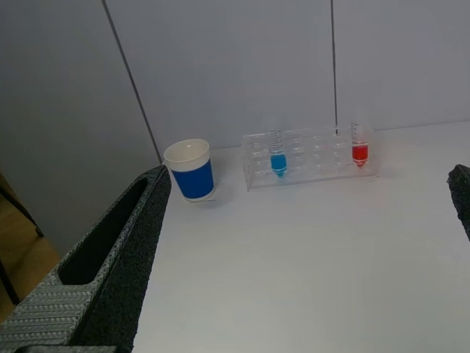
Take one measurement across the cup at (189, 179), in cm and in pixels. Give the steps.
Physical size ≈ 11.3 cm
Opposite edges: (185, 139), (192, 201)
Size in the image = √((192 - 185)² + (201 - 139)²) = 62 px
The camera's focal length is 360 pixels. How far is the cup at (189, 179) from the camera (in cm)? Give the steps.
Distance from the camera = focal length × physical size / size in the image = 360 × 11.3 / 62 = 65.6 cm
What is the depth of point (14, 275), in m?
1.662
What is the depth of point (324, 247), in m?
0.515
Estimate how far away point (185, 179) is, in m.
0.613
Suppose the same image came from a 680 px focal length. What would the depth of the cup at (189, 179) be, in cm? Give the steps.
Distance from the camera = focal length × physical size / size in the image = 680 × 11.3 / 62 = 123.9 cm
